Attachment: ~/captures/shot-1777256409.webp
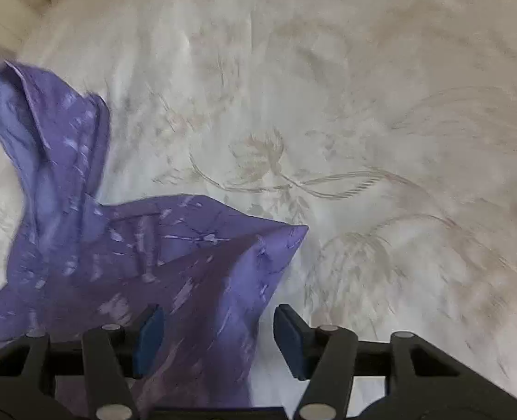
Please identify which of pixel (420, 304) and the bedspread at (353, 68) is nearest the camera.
Pixel (420, 304)

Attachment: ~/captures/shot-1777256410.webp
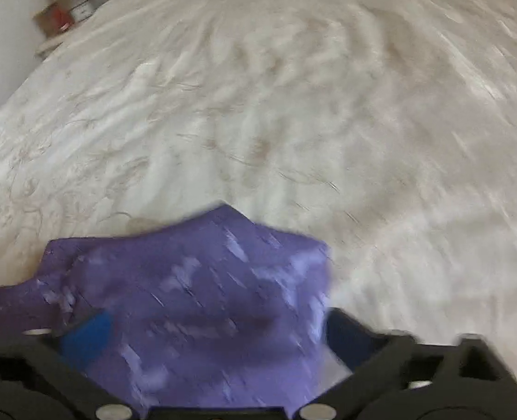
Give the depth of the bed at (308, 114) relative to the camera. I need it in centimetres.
37 cm

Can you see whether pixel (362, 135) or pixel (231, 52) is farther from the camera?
Pixel (231, 52)

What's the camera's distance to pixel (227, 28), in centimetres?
59 cm

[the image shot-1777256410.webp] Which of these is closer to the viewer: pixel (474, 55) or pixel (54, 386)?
Pixel (54, 386)

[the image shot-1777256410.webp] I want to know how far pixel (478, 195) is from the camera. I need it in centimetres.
25 cm

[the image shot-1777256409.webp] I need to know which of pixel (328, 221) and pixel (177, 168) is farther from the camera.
Pixel (177, 168)

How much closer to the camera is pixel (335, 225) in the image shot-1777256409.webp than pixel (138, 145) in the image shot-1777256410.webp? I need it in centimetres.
22 cm

